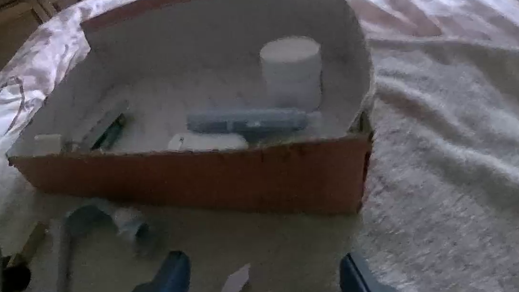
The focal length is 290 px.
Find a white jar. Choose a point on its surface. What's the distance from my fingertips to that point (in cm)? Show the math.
Where the fingertips would meet: at (265, 261), depth ≈ 12.9 cm
White jar: at (292, 62), depth ≈ 16.9 cm
Ahead = object depth - fingertip depth = 16.9 - 12.9 = 4.0 cm
Right of the fingertips ≈ 1.7 cm
Down from the fingertips ≈ -10.9 cm
Straight-line distance = √(ahead² + right² + down²) = √(4.0² + 1.7² + (-10.9)²) = 11.7 cm
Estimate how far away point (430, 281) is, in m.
0.12
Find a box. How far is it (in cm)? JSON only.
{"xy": [170, 54], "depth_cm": 27.0}
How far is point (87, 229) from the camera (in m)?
0.17
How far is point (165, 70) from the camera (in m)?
0.29
